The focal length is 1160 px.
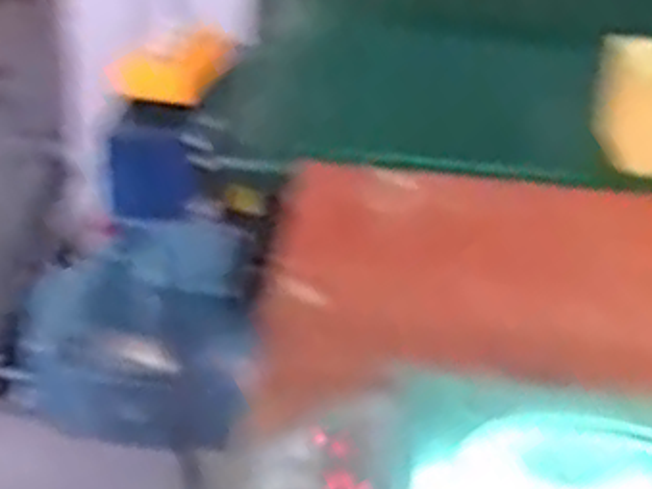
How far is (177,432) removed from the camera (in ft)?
5.81

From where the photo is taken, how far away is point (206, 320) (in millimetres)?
1659

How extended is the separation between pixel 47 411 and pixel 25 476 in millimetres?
105

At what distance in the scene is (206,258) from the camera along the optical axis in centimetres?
167.6

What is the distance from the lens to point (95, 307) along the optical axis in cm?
177.7

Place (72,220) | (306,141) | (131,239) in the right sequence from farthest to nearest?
(72,220), (131,239), (306,141)

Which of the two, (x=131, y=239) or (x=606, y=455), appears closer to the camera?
(x=606, y=455)

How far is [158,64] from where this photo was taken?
1182 mm

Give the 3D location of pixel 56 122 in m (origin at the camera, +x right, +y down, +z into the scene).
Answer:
(-0.492, -0.223, 2.123)

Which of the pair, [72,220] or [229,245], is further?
[72,220]

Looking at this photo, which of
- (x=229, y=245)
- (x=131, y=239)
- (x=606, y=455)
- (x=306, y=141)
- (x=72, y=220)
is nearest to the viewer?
(x=606, y=455)

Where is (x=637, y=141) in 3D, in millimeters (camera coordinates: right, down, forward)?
(333, -110, 1233)

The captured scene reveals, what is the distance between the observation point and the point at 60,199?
2.04 metres

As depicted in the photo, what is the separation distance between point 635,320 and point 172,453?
0.99m

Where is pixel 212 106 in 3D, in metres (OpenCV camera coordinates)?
(-0.120, -0.145, 1.225)

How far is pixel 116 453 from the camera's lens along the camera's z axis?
5.925ft

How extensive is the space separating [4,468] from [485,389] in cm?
128.4

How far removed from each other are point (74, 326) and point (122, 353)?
0.10 meters

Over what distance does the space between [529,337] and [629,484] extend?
0.36 meters

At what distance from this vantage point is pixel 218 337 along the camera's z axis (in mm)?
1655

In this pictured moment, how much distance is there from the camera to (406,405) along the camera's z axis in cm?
70.5

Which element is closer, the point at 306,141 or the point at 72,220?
the point at 306,141

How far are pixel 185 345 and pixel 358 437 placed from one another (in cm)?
101.7
